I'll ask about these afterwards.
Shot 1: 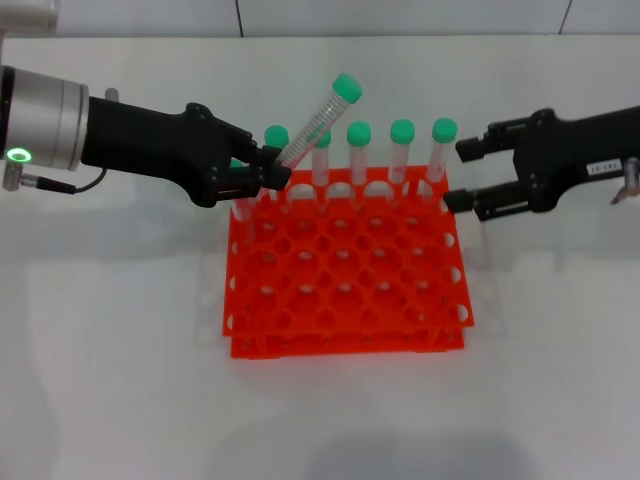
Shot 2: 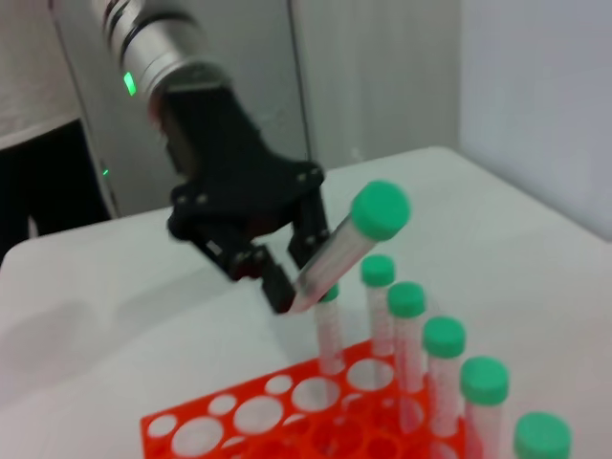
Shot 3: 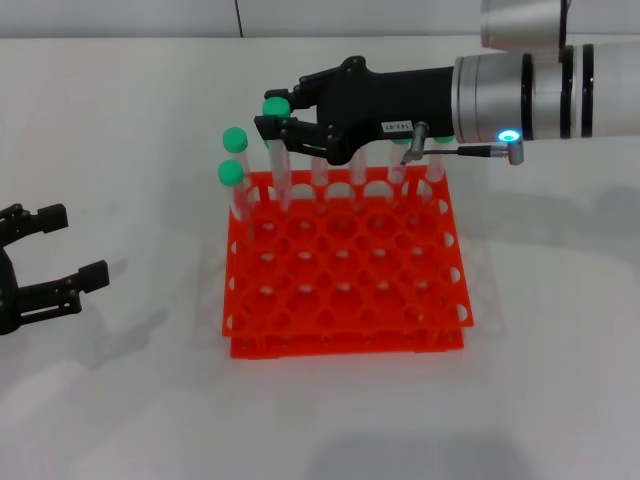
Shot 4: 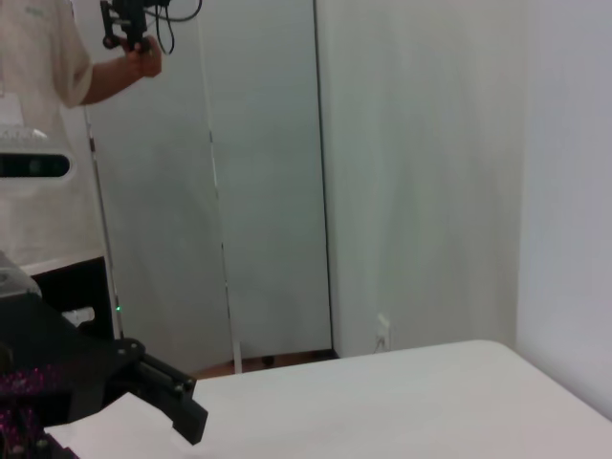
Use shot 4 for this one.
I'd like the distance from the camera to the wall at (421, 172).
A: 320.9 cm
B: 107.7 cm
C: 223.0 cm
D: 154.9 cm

B

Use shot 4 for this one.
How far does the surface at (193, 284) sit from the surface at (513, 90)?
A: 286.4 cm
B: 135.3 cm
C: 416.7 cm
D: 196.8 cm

B

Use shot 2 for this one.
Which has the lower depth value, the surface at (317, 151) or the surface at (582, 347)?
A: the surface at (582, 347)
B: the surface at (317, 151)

A

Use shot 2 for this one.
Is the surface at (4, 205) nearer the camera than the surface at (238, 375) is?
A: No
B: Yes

A

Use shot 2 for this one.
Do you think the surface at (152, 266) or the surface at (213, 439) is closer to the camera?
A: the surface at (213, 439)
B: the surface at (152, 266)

A

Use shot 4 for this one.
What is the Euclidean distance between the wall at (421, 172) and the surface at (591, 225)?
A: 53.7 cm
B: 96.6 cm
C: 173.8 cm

A

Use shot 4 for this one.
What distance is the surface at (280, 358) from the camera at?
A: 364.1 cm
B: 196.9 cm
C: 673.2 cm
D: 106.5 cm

B

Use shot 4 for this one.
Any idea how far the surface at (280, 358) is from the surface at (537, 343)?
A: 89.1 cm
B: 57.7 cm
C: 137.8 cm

C

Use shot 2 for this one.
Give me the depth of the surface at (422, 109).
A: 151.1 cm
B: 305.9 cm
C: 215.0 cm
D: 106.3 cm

D

